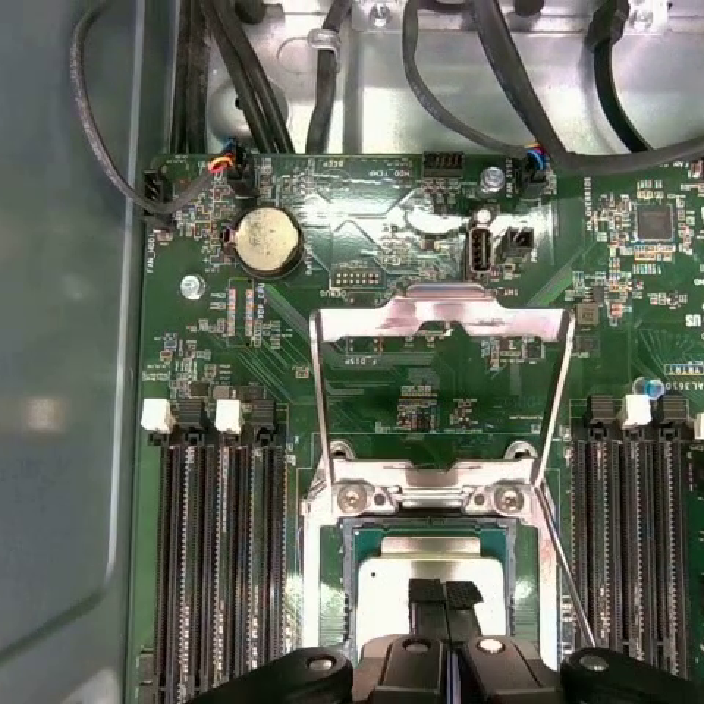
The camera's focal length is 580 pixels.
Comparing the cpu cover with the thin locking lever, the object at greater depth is the thin locking lever.
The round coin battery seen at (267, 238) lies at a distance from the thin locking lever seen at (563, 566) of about 5 in.
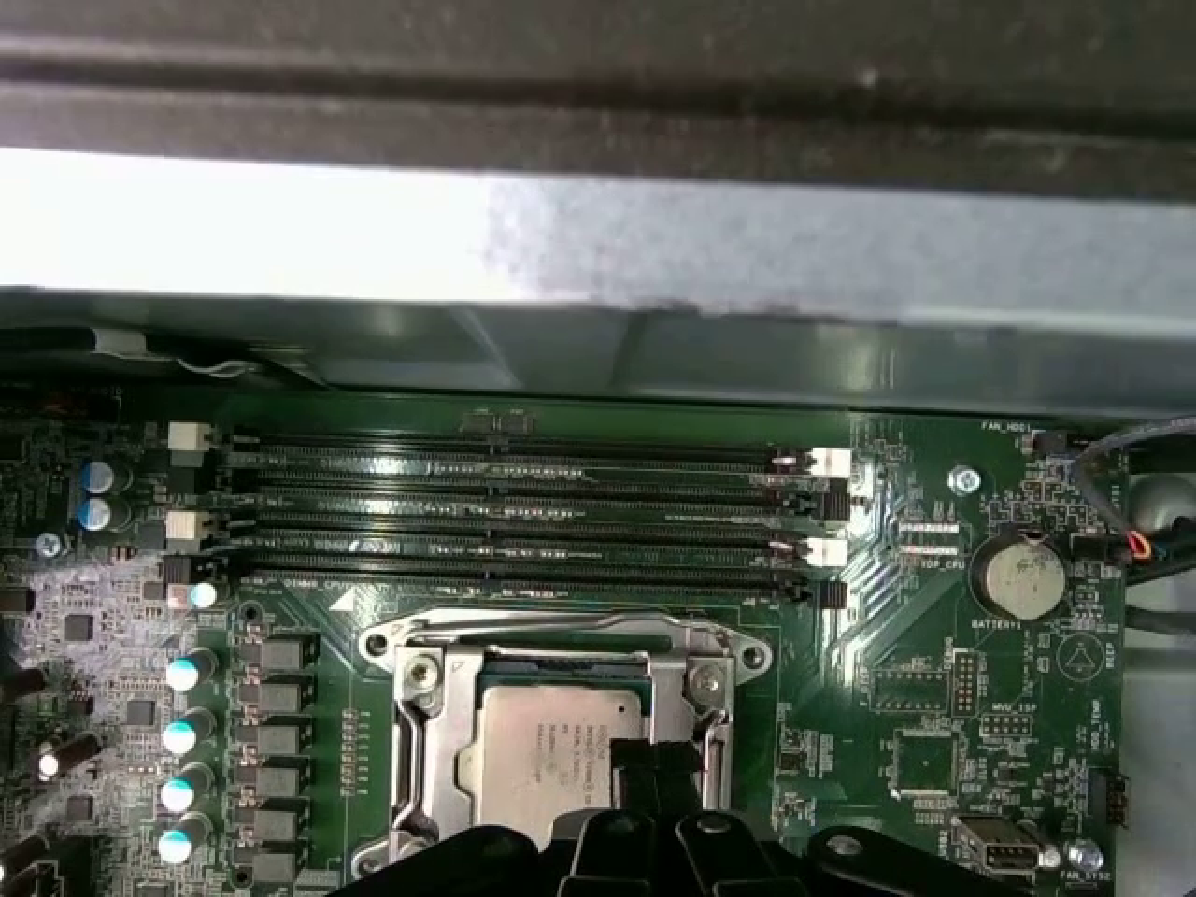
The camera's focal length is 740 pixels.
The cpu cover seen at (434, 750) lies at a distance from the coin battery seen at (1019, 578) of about 6 in.
